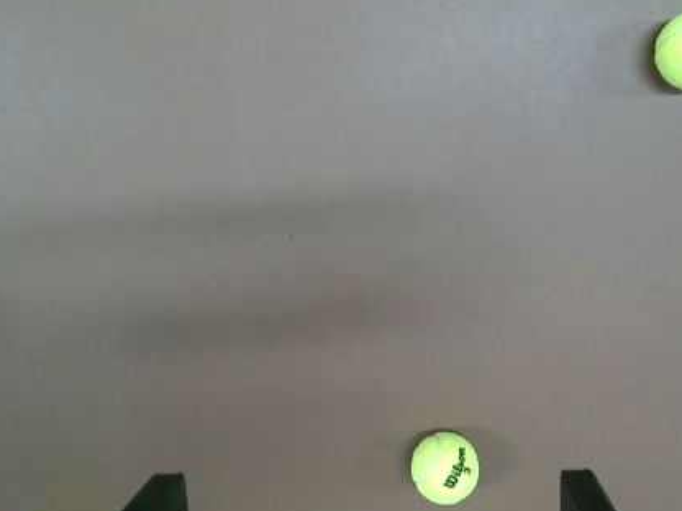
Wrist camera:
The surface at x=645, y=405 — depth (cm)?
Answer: 62.6 cm
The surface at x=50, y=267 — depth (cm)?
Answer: 66.4 cm
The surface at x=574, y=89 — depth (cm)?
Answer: 56.2 cm
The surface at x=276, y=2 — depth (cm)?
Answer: 57.7 cm
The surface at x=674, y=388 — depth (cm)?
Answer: 61.8 cm
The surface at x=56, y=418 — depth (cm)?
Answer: 70.4 cm
